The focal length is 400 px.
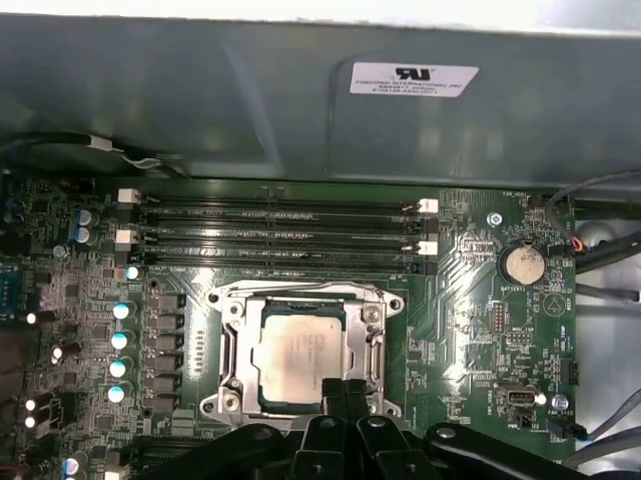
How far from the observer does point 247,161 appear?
19.1 cm

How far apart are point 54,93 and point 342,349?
156mm

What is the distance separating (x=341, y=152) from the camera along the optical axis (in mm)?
167

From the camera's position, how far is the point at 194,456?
0.307 feet

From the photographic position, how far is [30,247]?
20.7 centimetres

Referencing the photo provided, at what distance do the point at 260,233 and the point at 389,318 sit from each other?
0.262ft

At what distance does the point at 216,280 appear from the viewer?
20.6cm

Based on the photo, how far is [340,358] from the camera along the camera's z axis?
0.197 metres

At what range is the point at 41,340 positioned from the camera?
0.667 feet

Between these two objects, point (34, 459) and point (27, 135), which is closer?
point (27, 135)

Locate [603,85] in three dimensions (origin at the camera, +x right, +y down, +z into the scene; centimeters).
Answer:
(7.2, -4.0, 9.9)

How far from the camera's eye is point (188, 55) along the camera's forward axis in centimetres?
9.6

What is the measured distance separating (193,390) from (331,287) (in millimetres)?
88

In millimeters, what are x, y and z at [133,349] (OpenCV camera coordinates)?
(-95, 54, 204)

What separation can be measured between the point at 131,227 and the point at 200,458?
0.133 m

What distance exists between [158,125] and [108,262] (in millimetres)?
93

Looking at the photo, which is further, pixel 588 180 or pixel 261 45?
pixel 588 180

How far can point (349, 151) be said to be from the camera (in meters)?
0.165

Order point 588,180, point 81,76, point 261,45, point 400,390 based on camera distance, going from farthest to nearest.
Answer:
point 400,390 → point 588,180 → point 81,76 → point 261,45

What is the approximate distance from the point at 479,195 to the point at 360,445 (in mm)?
150

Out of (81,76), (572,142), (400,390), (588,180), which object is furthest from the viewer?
(400,390)

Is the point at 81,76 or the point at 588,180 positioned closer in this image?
the point at 81,76

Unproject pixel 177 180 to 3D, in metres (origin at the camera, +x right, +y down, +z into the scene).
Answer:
(-0.074, -0.034, 0.209)
